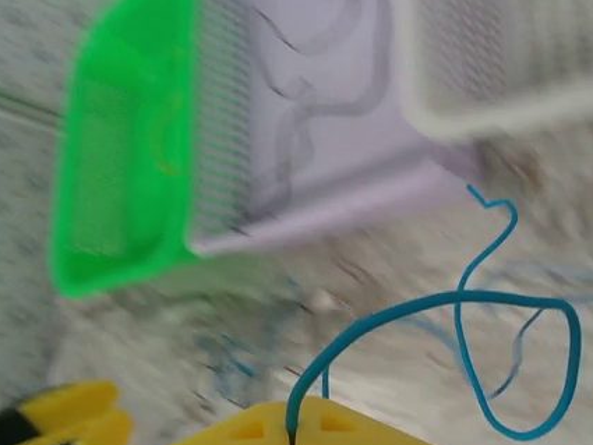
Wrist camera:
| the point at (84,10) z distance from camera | 73 centimetres |
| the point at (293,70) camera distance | 57 centimetres |
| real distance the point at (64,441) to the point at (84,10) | 62 centimetres |
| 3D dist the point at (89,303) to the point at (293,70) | 44 centimetres |
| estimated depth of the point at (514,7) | 41 centimetres |
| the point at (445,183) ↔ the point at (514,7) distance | 16 centimetres |
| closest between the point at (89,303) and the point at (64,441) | the point at (64,441) |
